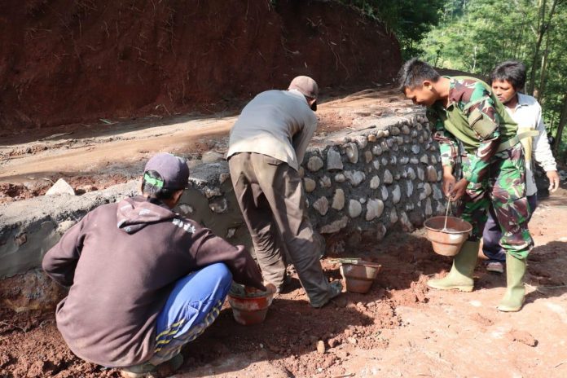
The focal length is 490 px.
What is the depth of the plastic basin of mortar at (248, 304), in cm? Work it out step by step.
Edge pixels: (228, 299), (273, 299)
Physical size ≈ 28.2 cm
Size in the image = 273 - 228 = 45 px
Distance = focal length · physical size / size in the image = 490 · 28.2 / 45 = 307.1 cm
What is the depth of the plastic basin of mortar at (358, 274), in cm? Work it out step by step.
Edge pixels: (339, 267), (381, 267)
Physical size ≈ 31.2 cm
Size in the image = 381 - 339 = 42 px
Distance = focal length · physical size / size in the image = 490 · 31.2 / 42 = 364.0 cm
